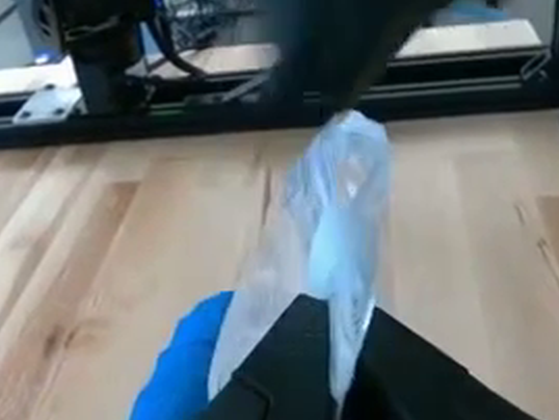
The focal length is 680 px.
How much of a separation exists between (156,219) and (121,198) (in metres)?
0.043

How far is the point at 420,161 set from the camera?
468 millimetres

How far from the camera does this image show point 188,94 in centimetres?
56.5

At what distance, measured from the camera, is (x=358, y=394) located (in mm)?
82

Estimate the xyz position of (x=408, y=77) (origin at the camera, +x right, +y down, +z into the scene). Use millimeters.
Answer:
(103, -106, 544)

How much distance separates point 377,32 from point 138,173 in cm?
43.5

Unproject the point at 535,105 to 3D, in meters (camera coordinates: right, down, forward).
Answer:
(0.186, -0.077, 0.496)

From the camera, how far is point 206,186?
47.9 cm

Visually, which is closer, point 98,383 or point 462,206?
point 98,383

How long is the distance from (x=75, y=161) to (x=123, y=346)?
0.227 meters

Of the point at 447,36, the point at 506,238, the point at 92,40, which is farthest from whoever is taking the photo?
the point at 447,36

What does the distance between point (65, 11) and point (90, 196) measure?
0.452 feet

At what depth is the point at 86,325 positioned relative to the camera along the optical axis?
0.377 m

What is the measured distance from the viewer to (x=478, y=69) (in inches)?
20.90

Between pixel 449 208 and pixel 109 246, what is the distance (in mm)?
218

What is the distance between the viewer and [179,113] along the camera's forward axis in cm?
53.7

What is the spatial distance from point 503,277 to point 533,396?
79mm

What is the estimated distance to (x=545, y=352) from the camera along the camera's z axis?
318mm

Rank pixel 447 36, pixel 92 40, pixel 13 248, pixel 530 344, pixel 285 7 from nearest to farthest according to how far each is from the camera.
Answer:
pixel 285 7 → pixel 530 344 → pixel 13 248 → pixel 92 40 → pixel 447 36

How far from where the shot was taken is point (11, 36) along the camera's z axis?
3.252m

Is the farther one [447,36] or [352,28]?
[447,36]

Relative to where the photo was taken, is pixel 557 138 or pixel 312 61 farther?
pixel 557 138

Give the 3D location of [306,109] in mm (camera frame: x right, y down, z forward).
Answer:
(20, -78, 521)
